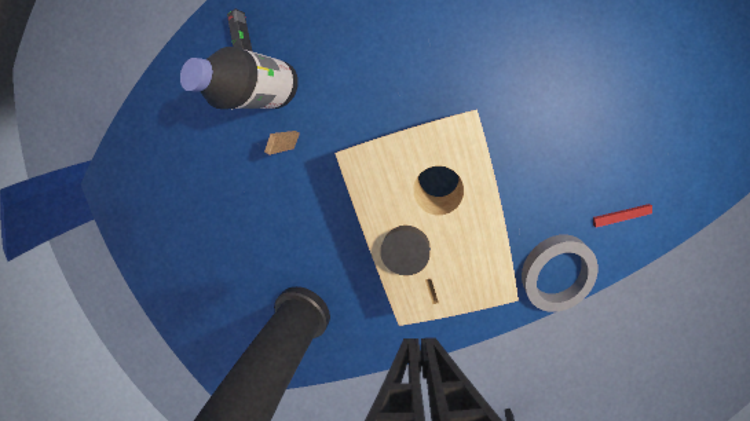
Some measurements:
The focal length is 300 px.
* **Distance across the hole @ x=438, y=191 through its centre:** 4.9cm
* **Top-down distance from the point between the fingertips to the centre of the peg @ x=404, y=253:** 5.1cm
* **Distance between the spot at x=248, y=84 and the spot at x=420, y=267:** 24.7cm
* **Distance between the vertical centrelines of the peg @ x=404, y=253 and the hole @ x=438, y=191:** 6.8cm
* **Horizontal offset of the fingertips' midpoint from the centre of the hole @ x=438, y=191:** 1.7cm
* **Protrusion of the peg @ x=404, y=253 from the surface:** 1.5cm
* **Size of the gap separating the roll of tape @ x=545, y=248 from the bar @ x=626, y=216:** 2.6cm
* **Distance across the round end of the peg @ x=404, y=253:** 4.9cm
